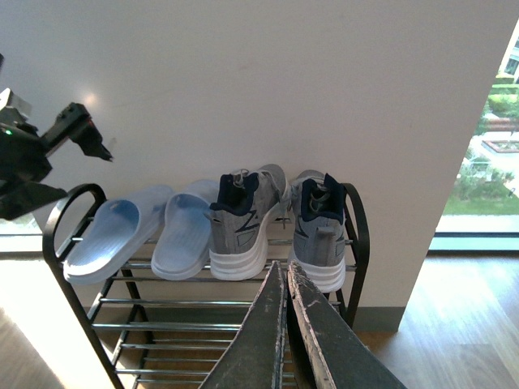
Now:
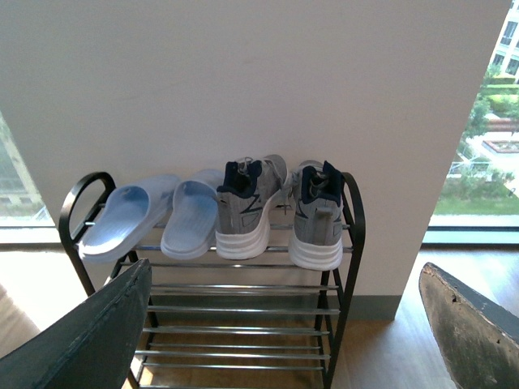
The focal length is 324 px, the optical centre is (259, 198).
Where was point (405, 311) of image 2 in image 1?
[408, 322]
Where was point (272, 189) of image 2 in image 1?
[270, 202]
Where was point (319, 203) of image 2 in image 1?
[321, 222]
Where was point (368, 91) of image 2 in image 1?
[371, 98]
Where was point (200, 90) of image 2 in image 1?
[194, 97]
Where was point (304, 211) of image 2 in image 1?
[304, 230]
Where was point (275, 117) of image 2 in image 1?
[273, 125]
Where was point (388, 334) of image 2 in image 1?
[392, 346]
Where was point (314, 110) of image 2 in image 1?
[314, 118]
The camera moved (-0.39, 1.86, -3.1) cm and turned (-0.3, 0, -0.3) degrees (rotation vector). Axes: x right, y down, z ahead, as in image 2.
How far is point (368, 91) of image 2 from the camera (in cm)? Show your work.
Match in image 1: (371, 98)
Lens distortion: small
With the camera's turn undone = (371, 98) rotated by (0.3, 0, 0.3) degrees = (372, 97)
Parallax in y = 97 - 91 = 6 px, too small to triangulate
Depth ≈ 55.9 cm
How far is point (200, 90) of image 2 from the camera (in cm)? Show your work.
Match in image 1: (194, 97)
Lens distortion: small
With the camera's turn undone = (194, 97) rotated by (0.3, 0, 0.3) degrees = (194, 95)
Parallax in x = 194 - 200 = -6 px, too small to triangulate
Depth ≈ 57.1 cm
